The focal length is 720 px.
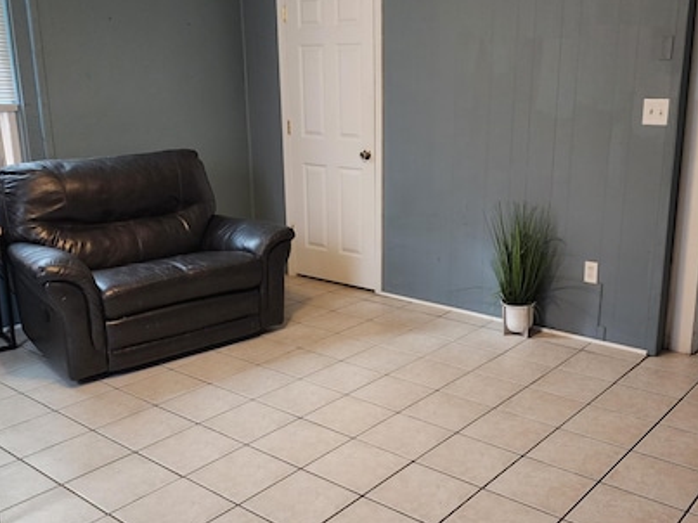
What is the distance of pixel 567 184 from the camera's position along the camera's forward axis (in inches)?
149

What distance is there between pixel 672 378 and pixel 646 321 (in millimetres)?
369

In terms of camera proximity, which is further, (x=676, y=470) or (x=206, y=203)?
(x=206, y=203)

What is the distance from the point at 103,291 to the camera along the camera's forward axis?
3.37 m

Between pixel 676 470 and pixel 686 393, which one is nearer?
pixel 676 470

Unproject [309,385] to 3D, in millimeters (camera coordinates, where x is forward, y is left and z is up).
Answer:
(3370, 185, -579)

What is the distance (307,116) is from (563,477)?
3.12 metres

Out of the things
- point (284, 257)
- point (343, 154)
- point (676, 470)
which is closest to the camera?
point (676, 470)

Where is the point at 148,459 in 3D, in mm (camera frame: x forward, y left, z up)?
(2722, 752, -744)

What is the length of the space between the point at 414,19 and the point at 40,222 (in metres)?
2.36

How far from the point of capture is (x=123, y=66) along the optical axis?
4451 mm

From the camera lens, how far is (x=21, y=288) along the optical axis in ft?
11.9

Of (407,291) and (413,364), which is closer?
(413,364)

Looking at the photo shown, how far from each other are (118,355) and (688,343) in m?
2.83

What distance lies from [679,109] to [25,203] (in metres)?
3.25

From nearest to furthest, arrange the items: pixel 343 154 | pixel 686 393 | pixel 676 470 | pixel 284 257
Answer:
pixel 676 470
pixel 686 393
pixel 284 257
pixel 343 154

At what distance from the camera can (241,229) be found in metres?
4.11

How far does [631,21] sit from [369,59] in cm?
162

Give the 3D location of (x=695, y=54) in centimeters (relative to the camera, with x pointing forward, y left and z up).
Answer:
(335, -163, 97)

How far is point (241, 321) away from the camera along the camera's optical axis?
3.91 metres

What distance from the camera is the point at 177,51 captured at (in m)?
4.72

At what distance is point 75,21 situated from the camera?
419 cm

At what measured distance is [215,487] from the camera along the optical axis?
2.52 metres
